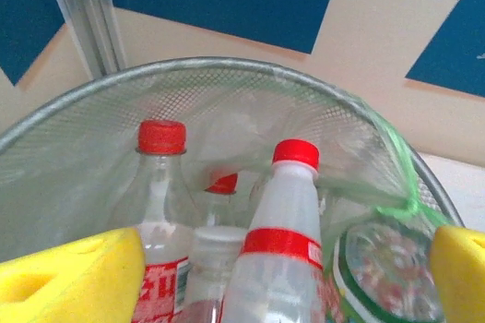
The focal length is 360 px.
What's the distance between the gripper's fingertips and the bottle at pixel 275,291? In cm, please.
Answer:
9.5
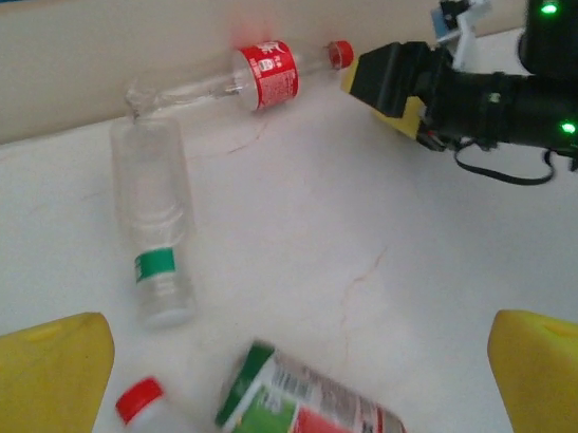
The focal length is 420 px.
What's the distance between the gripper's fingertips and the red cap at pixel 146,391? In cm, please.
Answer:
23.6
